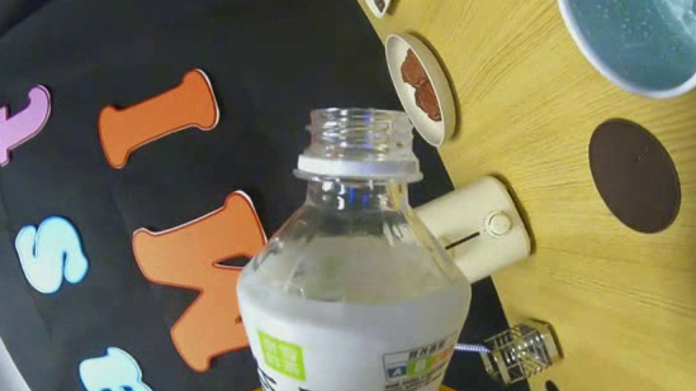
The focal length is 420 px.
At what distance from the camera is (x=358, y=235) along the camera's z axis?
0.095 metres

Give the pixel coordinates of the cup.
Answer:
(672, 4)

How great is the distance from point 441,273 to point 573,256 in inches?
16.72

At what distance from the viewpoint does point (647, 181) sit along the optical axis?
0.924ft

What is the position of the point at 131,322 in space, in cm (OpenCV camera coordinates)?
(-51.1, 33.7, 84.2)

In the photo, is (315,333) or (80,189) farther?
(80,189)

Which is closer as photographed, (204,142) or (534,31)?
(534,31)

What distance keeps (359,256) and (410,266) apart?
0.47 inches

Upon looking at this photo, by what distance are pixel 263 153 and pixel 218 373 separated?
56.8cm

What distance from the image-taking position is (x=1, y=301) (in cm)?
90.9

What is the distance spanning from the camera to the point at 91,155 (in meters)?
0.862

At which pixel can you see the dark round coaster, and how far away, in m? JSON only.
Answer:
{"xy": [633, 173], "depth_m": 0.295}

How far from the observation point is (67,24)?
885mm

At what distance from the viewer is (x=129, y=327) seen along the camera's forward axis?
842 millimetres

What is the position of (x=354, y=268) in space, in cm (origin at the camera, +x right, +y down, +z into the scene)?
(0.1, 1.9, 9.0)

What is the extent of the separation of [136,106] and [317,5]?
1.606 feet

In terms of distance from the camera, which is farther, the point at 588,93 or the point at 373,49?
the point at 373,49

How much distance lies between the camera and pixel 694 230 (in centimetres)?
24.3

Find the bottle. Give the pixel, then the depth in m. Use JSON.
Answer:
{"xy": [353, 346], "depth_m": 0.083}

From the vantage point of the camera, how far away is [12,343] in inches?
35.76
